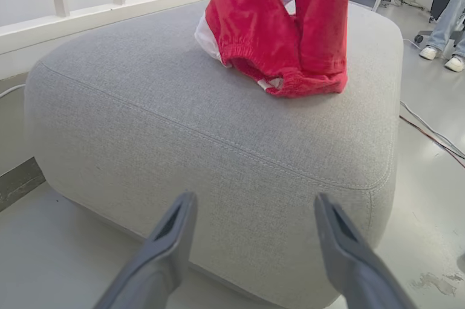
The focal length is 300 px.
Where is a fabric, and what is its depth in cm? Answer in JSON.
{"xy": [152, 125], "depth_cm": 35.0}
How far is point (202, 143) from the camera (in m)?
0.339
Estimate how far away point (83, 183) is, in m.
0.435
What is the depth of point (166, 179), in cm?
36.1
